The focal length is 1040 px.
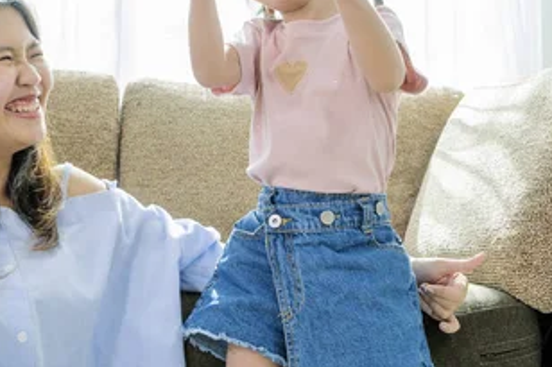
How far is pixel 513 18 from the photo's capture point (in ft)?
9.89

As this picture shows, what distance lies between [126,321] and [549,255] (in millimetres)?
683

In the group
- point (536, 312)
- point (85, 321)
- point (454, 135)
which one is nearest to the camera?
point (85, 321)

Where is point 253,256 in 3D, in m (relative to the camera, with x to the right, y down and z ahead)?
(-0.03, 0.11, 1.51)

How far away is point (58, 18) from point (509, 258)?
1.68 meters

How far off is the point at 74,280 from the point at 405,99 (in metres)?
1.26

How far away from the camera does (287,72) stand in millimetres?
1576

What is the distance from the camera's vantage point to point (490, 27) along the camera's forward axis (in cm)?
305

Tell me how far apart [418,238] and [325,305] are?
67cm

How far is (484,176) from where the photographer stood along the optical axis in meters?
1.94

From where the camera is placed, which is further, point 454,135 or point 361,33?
point 454,135

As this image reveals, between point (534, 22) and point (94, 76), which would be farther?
point (534, 22)

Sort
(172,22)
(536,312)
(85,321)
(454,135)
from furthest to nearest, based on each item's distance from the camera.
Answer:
(172,22), (454,135), (536,312), (85,321)

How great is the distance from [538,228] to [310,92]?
18.0 inches

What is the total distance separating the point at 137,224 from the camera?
1545 mm

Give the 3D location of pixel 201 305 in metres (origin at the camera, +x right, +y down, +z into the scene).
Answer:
(-0.11, 0.17, 1.49)

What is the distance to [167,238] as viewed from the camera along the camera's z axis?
155 cm

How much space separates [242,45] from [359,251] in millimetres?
379

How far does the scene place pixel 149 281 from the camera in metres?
1.49

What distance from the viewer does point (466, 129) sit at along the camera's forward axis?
86.7 inches

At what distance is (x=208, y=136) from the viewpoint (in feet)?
7.79

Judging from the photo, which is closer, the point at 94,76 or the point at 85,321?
the point at 85,321

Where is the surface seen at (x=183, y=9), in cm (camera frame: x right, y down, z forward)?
(-27, -51, 300)
